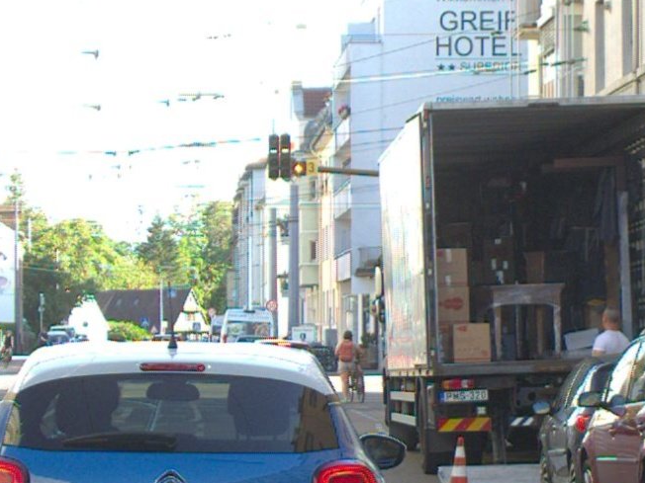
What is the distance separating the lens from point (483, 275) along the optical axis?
36775 millimetres

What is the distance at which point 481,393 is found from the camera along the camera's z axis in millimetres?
36161

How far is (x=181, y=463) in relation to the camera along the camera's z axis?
1189 cm

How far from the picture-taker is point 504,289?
43527mm
